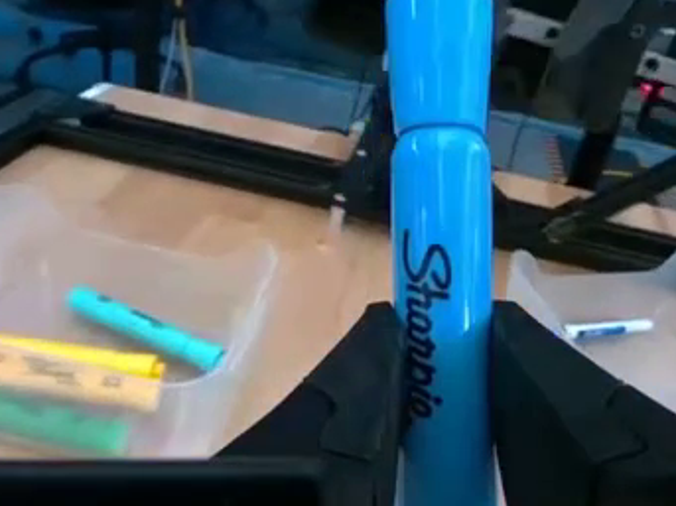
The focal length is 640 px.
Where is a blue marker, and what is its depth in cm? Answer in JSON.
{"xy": [442, 241], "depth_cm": 9.8}
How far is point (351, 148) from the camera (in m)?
0.730
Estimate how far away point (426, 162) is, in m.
0.099
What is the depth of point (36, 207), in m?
0.442
